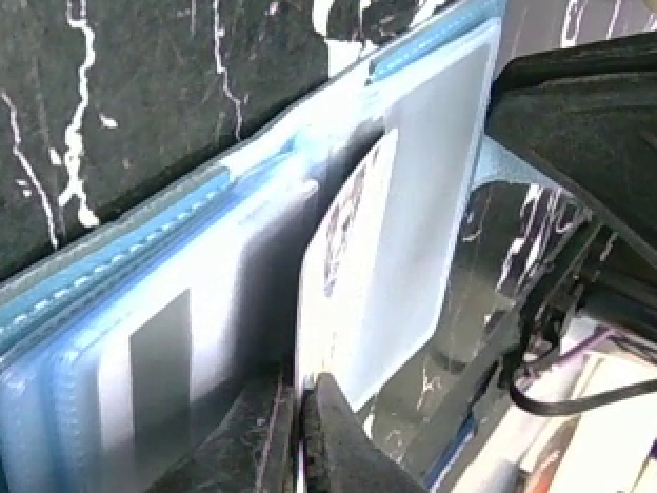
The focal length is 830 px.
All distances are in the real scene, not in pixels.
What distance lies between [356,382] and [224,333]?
0.072 metres

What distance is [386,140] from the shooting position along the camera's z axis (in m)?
0.157

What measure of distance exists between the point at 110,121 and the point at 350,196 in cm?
5.6

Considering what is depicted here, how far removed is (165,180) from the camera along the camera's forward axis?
113mm

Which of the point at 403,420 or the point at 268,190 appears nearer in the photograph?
the point at 268,190

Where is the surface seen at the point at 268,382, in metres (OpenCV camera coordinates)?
(-0.010, 0.022, 0.134)

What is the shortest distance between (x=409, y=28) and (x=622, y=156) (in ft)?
0.225

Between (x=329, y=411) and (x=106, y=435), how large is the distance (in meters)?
0.032

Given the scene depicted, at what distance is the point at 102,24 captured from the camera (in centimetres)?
9.1

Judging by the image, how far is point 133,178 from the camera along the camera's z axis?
10.6 centimetres

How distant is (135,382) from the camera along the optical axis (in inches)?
4.26

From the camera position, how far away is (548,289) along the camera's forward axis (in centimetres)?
42.5

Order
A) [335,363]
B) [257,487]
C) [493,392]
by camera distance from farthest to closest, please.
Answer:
[493,392], [335,363], [257,487]

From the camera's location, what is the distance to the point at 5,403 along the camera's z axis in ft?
0.298

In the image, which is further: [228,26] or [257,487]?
[228,26]

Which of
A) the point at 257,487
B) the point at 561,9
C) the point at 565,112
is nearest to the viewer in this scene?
the point at 257,487

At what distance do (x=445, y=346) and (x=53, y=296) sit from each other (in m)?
0.213

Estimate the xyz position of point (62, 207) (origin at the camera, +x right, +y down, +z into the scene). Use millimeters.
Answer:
(-32, -5, 97)

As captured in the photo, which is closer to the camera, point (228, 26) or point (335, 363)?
point (228, 26)

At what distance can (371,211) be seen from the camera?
0.161m

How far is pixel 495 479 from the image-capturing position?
614 millimetres

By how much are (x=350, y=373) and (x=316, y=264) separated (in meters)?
0.053

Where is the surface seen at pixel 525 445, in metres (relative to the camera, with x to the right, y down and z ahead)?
(0.168, 0.170, 0.703)
